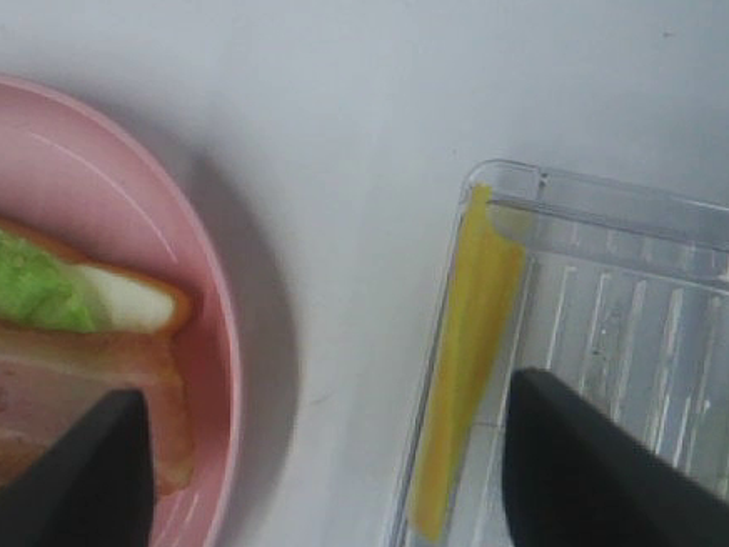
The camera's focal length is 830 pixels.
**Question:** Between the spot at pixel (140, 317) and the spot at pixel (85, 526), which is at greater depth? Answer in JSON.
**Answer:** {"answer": "spot at pixel (140, 317)"}

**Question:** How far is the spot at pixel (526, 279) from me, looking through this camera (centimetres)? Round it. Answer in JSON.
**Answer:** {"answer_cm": 27}

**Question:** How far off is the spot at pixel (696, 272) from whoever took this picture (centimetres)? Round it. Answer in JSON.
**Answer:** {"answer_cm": 27}

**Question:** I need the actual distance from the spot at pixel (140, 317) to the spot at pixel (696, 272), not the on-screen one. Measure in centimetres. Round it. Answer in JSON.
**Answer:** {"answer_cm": 17}

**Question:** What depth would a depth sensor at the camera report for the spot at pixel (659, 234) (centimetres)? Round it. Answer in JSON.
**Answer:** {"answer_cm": 27}

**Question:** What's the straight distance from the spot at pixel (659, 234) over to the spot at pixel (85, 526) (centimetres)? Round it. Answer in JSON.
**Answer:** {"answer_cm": 22}

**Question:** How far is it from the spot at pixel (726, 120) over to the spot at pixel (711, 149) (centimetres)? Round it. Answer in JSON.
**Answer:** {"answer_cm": 1}

